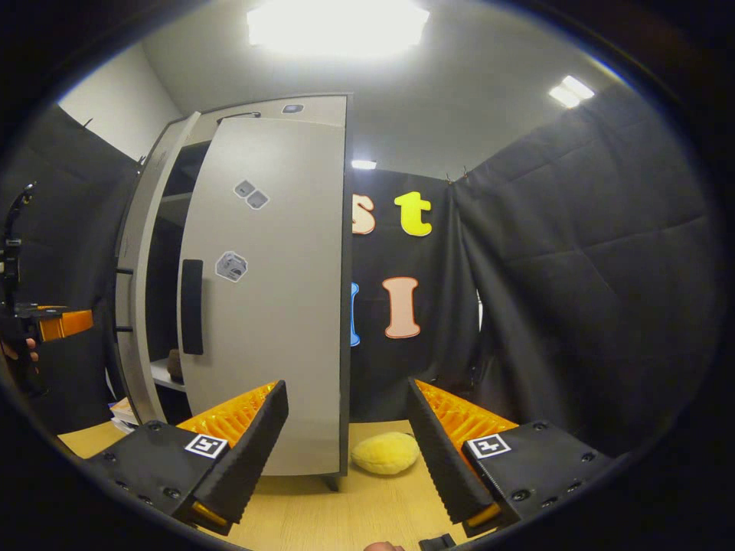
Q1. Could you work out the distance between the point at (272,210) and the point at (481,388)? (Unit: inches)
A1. approx. 42.5 inches

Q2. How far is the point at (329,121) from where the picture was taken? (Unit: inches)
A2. approx. 16.7 inches

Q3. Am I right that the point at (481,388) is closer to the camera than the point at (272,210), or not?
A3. nope

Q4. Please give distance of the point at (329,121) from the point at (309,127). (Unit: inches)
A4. approx. 3.3 inches

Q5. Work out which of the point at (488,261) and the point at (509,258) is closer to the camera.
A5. the point at (509,258)

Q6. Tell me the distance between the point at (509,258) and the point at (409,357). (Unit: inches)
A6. approx. 25.9 inches

